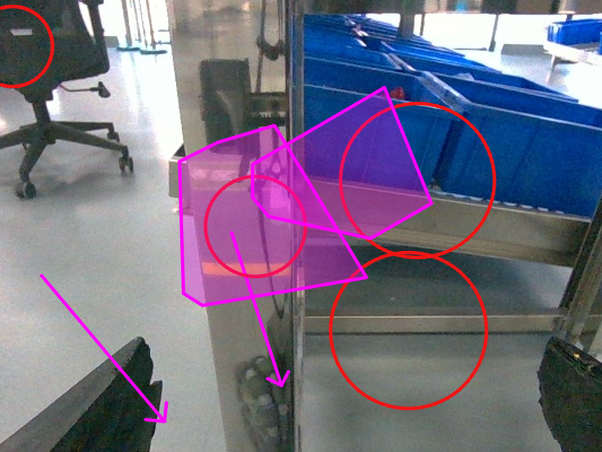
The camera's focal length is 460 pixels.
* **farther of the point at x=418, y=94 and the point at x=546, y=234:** the point at x=418, y=94
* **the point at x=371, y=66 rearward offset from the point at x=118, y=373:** 130.6 centimetres
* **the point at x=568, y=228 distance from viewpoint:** 85.2 centimetres
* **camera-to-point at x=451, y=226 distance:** 85.7 centimetres
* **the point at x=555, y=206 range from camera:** 90.2 centimetres
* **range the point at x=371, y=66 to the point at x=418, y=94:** 39.8 centimetres
